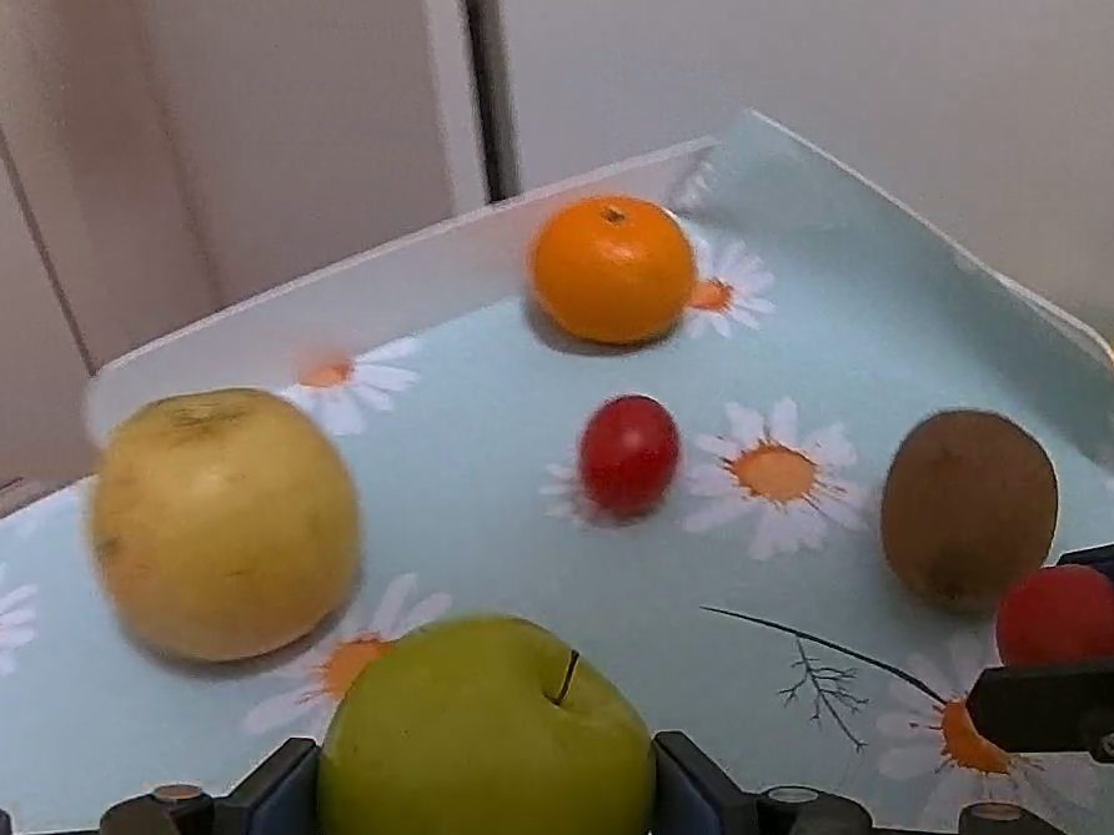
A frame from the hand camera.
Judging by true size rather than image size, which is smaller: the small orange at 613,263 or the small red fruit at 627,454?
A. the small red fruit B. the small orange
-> A
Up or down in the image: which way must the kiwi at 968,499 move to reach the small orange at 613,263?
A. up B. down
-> A
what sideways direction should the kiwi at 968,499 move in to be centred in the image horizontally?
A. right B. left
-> B
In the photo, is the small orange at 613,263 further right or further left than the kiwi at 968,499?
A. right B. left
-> B
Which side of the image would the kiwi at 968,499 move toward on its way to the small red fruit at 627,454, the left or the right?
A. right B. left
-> B
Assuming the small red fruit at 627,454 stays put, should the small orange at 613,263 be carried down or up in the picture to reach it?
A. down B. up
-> A
